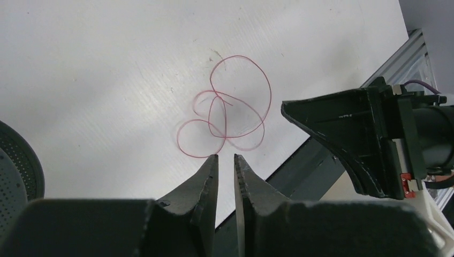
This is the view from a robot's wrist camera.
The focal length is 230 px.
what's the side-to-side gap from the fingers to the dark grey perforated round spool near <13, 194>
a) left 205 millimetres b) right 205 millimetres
a
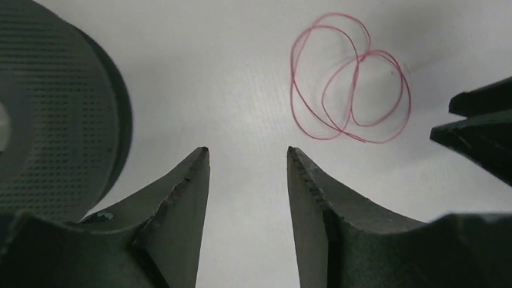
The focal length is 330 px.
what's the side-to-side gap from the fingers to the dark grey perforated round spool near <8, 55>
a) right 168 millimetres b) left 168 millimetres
b
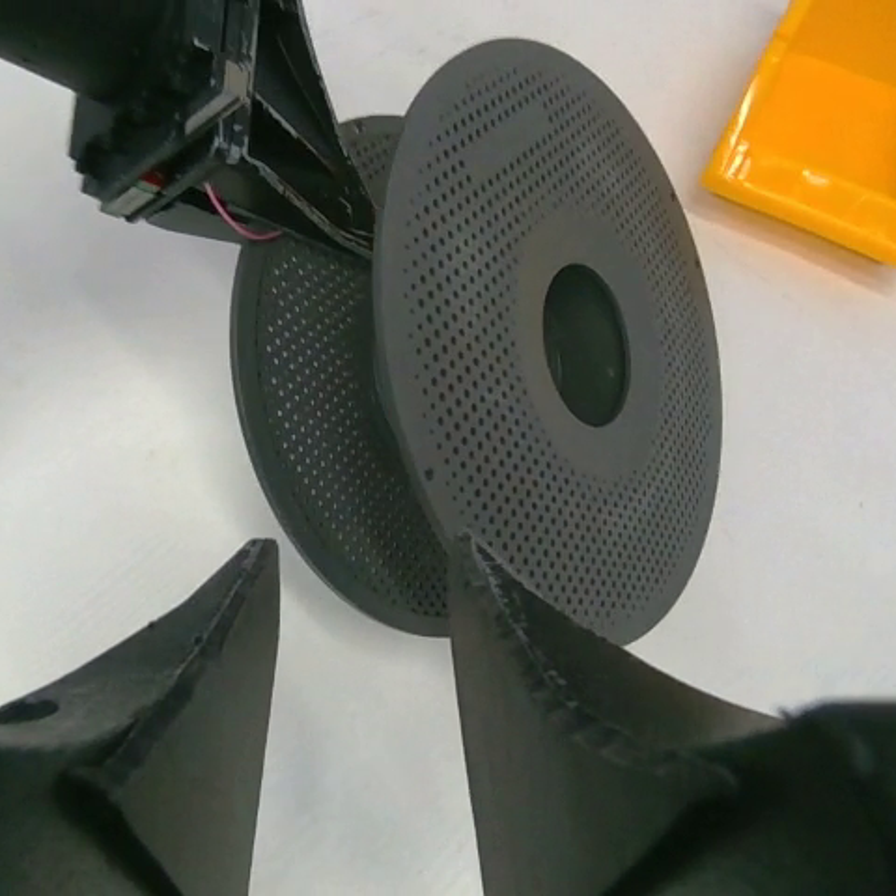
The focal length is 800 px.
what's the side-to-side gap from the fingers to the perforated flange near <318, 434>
Left 13 millimetres
